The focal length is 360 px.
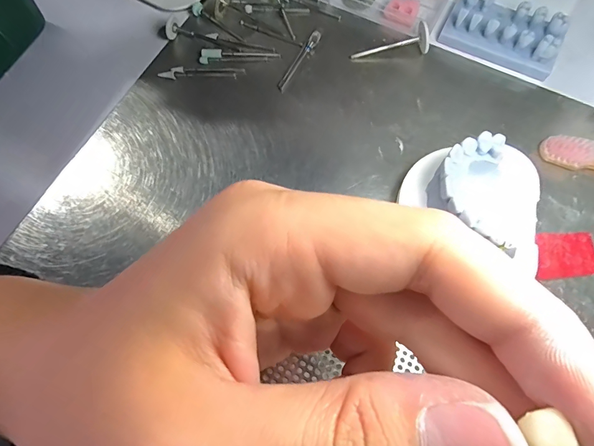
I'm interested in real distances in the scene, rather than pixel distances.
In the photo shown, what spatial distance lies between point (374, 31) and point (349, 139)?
8.5cm

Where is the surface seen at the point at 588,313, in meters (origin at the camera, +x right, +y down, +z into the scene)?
(0.143, 0.044, 0.176)

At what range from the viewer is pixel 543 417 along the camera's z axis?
0.206 feet

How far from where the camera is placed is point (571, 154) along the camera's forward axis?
0.641 ft

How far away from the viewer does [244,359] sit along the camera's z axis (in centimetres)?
8.2

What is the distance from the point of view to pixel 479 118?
213 millimetres

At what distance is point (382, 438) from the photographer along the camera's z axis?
0.222 feet

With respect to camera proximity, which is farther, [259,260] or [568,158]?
[568,158]

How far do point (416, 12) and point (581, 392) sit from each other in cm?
23.8

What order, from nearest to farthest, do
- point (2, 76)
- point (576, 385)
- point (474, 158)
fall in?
point (576, 385) < point (474, 158) < point (2, 76)

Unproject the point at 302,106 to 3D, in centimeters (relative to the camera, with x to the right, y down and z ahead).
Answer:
(0.3, -7.0, 21.7)

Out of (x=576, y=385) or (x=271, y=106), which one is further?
(x=271, y=106)

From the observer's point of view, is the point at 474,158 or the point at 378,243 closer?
the point at 378,243

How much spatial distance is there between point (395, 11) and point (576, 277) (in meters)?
0.188

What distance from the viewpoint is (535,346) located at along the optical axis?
0.064 meters

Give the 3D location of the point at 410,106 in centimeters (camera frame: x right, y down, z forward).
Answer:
(6.8, -7.0, 21.6)

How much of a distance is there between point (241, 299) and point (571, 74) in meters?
0.256

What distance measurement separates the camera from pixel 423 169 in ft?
0.614

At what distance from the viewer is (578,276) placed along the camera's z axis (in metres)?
0.181

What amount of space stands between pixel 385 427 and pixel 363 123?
17.5 centimetres

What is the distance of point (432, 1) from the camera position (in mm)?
239

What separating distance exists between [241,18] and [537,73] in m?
0.190

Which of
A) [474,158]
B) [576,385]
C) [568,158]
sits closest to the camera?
[576,385]
